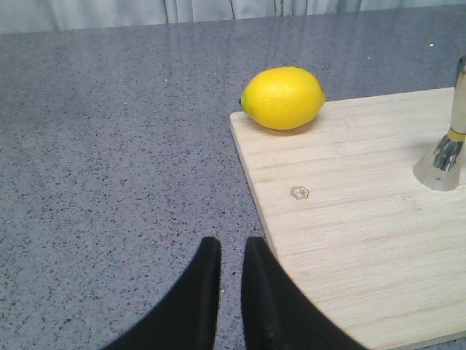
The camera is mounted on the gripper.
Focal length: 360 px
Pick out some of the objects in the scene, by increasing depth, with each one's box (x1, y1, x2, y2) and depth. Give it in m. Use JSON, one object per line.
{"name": "wooden cutting board", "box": [231, 88, 466, 349], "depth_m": 0.318}
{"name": "metal cone-shaped object", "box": [413, 56, 466, 191], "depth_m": 0.333}
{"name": "yellow lemon", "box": [240, 66, 325, 130], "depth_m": 0.357}

